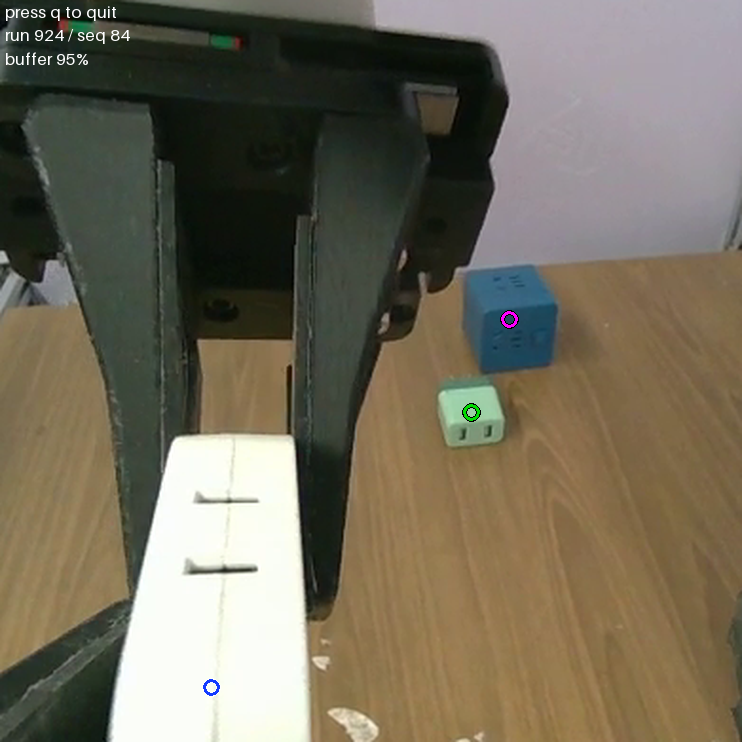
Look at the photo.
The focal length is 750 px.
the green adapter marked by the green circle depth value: 20.0 inches
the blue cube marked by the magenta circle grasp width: 2.9 inches
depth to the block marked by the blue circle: 2.6 inches
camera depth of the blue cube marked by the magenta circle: 21.7 inches
